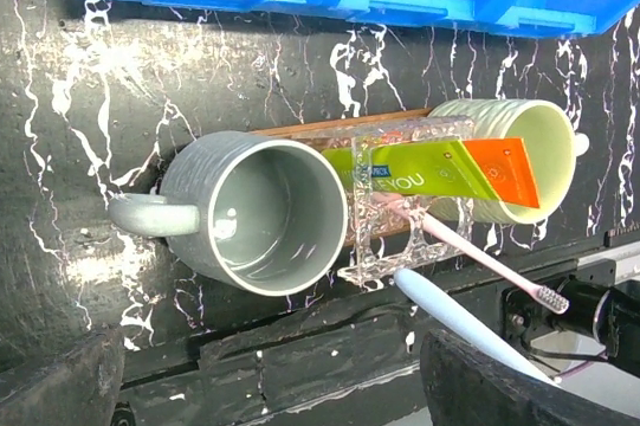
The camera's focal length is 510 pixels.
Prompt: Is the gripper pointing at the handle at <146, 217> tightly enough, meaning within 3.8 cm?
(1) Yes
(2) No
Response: 2

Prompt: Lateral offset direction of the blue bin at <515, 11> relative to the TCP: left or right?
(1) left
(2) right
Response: 2

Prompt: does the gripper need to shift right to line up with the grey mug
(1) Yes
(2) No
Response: 2

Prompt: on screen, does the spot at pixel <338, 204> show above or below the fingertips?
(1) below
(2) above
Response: 2

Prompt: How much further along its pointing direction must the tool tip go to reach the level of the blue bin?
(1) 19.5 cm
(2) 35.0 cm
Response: 2

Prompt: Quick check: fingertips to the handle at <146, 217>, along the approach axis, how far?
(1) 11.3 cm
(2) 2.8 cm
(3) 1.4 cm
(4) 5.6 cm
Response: 1

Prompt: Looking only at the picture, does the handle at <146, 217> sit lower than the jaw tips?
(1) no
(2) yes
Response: 1

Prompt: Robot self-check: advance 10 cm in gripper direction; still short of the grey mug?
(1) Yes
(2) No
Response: 1

